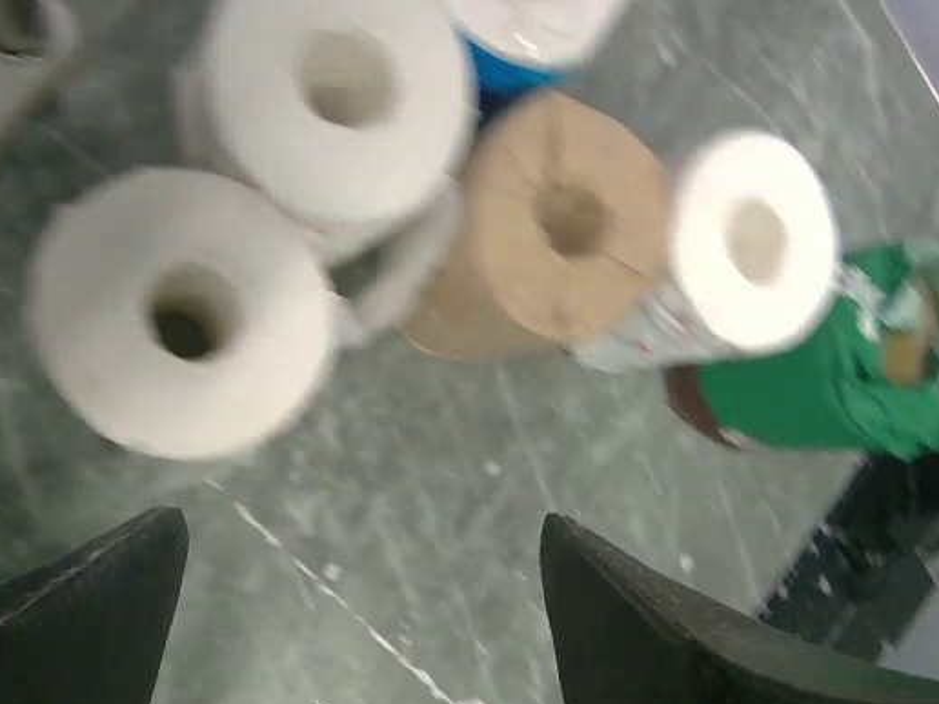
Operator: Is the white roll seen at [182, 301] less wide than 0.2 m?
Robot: Yep
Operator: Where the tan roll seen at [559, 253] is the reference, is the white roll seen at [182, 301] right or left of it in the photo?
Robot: Left
